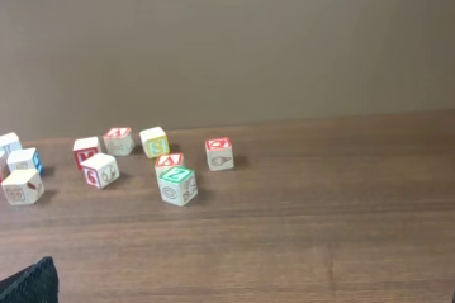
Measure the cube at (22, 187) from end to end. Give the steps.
Real span ~ 4.1 cm
Opposite edges: (16, 171), (29, 203)
Span in the image = sqrt((29 - 16)**2 + (203 - 171)**2) = 35 px
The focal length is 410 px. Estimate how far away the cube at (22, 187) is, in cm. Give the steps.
Depth = focal length * real span / span in the image = 410 * 4.1 / 35 = 48.0 cm
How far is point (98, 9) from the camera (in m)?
0.562
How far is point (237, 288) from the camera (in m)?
0.336
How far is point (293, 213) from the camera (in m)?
0.421
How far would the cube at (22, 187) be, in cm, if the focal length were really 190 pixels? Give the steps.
Depth = focal length * real span / span in the image = 190 * 4.1 / 35 = 22.3 cm
